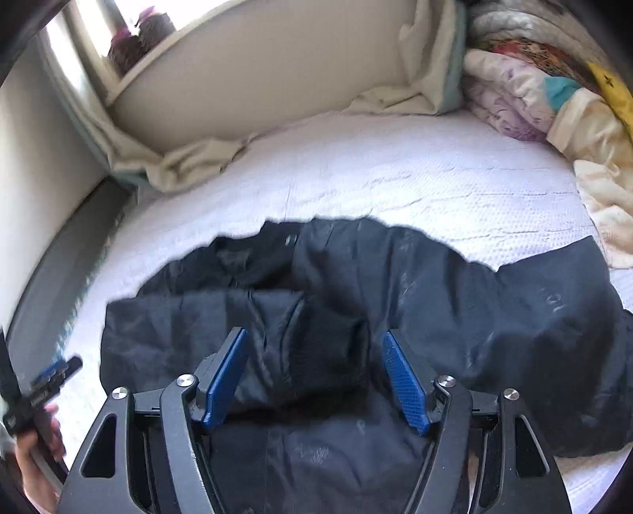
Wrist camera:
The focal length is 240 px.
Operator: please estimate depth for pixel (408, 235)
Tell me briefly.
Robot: Pixel (408, 235) lies at roughly 0.24 meters from the camera.
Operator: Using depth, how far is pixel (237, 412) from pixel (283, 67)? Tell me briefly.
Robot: A string stretched from pixel (237, 412) to pixel (283, 67) would measure 0.86 meters.
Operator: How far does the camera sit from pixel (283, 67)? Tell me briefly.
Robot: The z-distance from the camera to pixel (283, 67) is 0.57 meters.
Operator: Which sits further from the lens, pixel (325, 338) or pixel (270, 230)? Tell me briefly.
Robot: Looking at pixel (270, 230) and pixel (325, 338), the one further back is pixel (270, 230).
